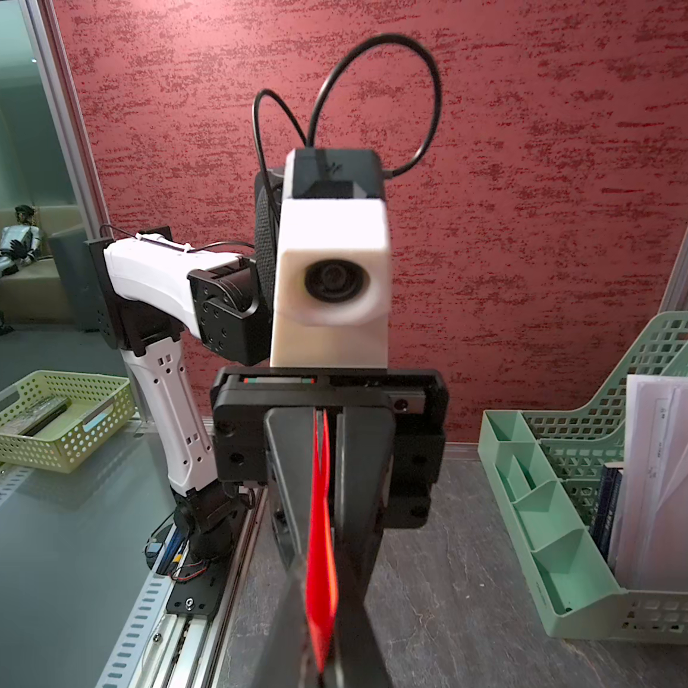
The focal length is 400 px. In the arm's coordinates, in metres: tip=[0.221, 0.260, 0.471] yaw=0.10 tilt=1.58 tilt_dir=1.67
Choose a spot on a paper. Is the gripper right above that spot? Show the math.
Paper: at (320, 544)
Going straight down, the gripper lands: below the picture
Error right in the picture ≈ 0.001 m
Error up in the picture ≈ -0.002 m
Picture right, in the arm's axes = (cos(yaw), sin(yaw)) = (cos(0.10), sin(0.10)) = (0.995, 0.100)
Picture up, in the arm's axes = (-sin(yaw), cos(yaw)) = (-0.100, 0.995)
Move = error right * picture right + error up * picture up = 0.001 * (0.995, 0.100) + (-0.002) * (-0.100, 0.995) = (0.001, -0.002) m
New position = tip + move = (0.221, 0.260) + (0.001, -0.002) = (0.222, 0.258) m
Distance to move = sqrt(0.001^2 + (-0.002)^2) = 0.002 m
Lined up (within 0.02 m)? 0.002 < 0.02, so yes
